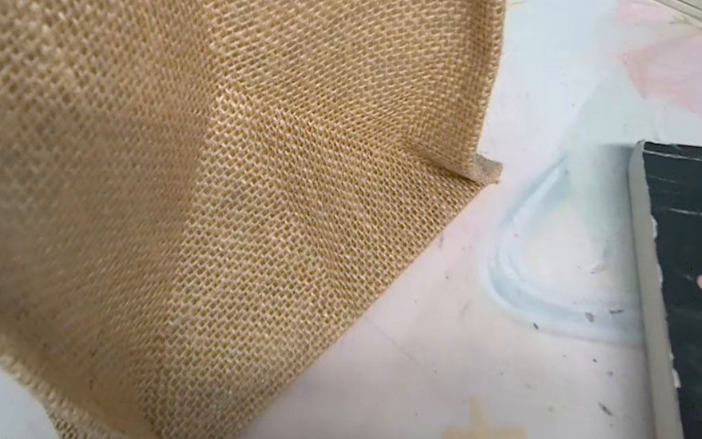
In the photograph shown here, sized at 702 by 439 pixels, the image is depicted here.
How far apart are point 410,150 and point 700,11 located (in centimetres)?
18.6

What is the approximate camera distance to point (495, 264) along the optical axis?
0.201 metres

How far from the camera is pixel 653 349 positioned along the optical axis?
17.7 cm

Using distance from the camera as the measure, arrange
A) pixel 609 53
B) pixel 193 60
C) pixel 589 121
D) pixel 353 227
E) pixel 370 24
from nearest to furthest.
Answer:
pixel 193 60
pixel 370 24
pixel 353 227
pixel 589 121
pixel 609 53

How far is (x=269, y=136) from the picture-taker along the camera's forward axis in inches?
6.23

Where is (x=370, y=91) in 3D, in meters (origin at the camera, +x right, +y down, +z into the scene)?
(0.005, -0.038, 0.168)

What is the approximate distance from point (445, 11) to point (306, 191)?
0.217 ft

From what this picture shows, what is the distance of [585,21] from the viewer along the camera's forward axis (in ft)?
0.897

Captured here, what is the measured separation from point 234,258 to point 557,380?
106mm

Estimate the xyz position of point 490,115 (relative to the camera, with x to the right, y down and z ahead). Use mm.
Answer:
(61, -44, 240)

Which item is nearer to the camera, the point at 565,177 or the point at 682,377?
the point at 682,377

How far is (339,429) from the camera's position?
173 mm

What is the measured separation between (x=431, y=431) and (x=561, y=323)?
2.18 inches

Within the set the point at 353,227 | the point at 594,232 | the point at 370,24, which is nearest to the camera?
the point at 370,24

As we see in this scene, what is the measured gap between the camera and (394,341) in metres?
0.187

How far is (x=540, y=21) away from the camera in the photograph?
276mm

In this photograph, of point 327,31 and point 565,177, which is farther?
point 565,177

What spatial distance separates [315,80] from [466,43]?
47 mm

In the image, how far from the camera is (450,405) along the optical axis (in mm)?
175

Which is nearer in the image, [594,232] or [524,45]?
[594,232]

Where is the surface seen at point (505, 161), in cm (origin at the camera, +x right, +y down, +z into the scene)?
(6.2, -2.3, 22.6)

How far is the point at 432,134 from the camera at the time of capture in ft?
0.609

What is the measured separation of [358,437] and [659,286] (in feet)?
0.336
